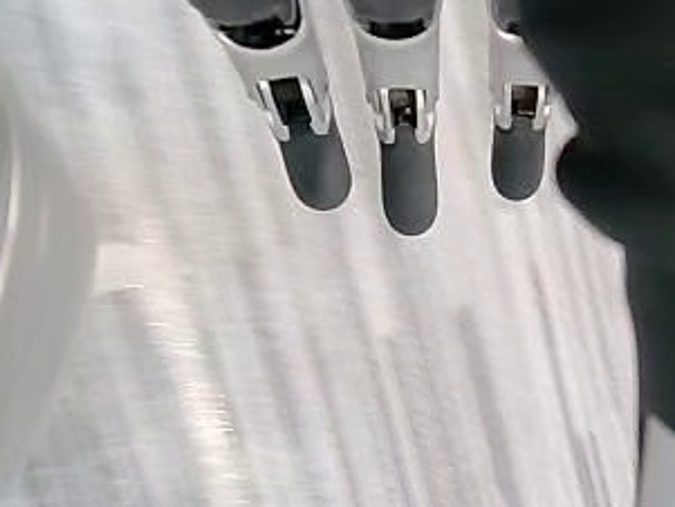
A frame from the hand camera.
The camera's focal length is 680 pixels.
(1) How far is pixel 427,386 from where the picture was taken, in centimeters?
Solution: 68.9 cm from the camera.
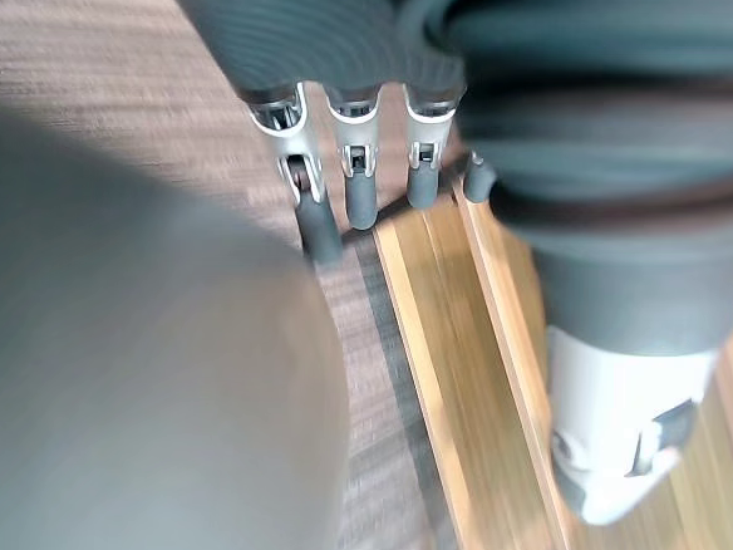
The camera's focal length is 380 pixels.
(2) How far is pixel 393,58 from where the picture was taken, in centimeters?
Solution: 6.8 cm from the camera.
